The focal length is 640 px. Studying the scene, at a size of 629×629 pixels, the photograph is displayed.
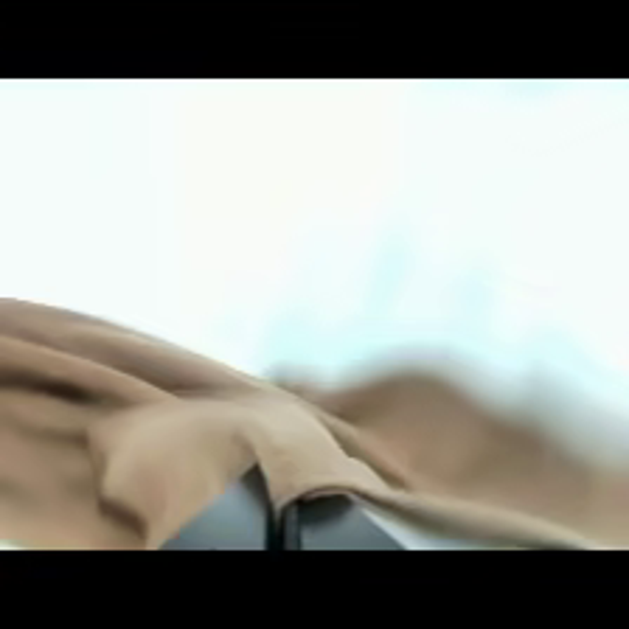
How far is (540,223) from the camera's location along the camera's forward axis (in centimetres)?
50.2

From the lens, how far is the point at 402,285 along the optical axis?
55.2cm

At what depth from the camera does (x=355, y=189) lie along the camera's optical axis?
1.914 ft

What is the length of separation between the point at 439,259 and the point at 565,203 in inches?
4.04

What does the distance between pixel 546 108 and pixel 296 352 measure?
0.926ft

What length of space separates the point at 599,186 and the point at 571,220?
0.098ft

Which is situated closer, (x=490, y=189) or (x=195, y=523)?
(x=195, y=523)

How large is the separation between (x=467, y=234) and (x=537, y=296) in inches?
3.01

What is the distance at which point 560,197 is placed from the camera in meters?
0.496

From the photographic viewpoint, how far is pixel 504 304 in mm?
509

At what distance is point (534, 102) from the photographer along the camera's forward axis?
50.8 centimetres

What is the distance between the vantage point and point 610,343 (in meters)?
0.470

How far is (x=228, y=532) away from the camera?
0.454ft

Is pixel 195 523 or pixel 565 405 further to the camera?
pixel 565 405

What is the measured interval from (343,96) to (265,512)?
52.2cm

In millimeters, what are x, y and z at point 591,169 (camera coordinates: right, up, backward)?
(239, 135, -486)

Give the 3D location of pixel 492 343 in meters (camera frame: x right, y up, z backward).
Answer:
(0.173, 0.004, -0.507)

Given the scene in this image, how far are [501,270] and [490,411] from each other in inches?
4.45

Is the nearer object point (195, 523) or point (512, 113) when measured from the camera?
point (195, 523)

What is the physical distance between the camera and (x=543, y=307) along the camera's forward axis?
495 mm

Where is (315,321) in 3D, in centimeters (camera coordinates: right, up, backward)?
(3.9, 2.5, -58.3)
